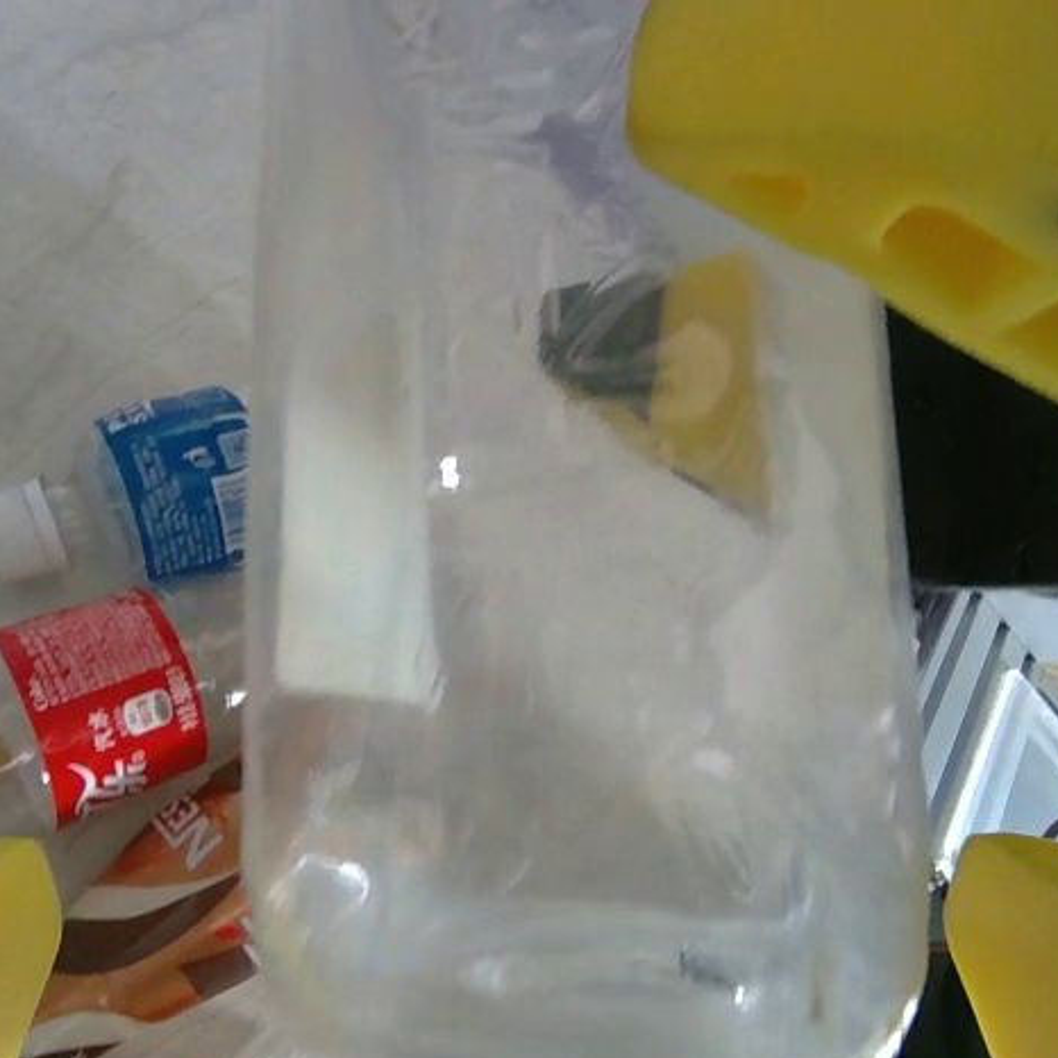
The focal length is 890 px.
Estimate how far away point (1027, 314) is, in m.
0.070
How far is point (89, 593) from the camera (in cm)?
31.2
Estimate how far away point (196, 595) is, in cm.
29.0
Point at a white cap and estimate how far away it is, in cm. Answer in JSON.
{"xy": [19, 527], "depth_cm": 28.0}
